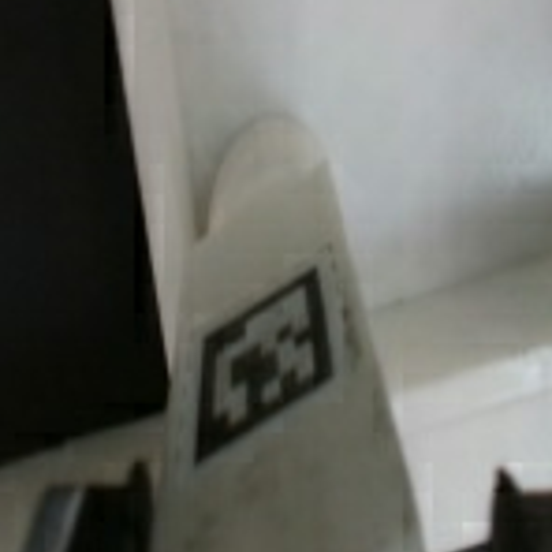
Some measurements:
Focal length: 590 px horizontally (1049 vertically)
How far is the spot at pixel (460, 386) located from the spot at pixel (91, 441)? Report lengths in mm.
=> 100
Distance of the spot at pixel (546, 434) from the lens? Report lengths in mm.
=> 143
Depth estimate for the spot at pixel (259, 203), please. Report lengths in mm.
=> 125
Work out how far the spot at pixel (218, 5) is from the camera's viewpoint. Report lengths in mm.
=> 143
